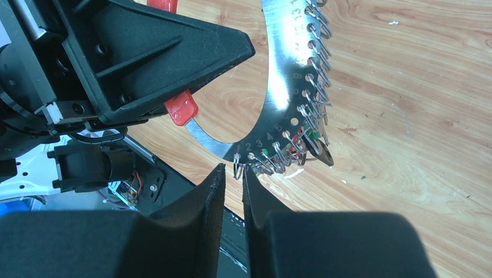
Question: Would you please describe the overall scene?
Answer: A curved, shiny metal piece with a row of small metal rings along its outer edge is seen above a light wooden surface. Black mechanical parts with red tips reach in from the left, and two dark gripper fingers are at the bottom. A dark strip and some loose wires are visible at the lower left.

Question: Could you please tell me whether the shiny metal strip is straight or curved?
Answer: The shiny metal strip is curved.

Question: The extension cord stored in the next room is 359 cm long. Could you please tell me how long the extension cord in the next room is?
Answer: The extension cord in the next room is 359 cm long.

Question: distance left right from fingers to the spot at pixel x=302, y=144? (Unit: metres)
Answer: 0.04 meters to the right

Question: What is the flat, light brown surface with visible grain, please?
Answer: A wooden surface.

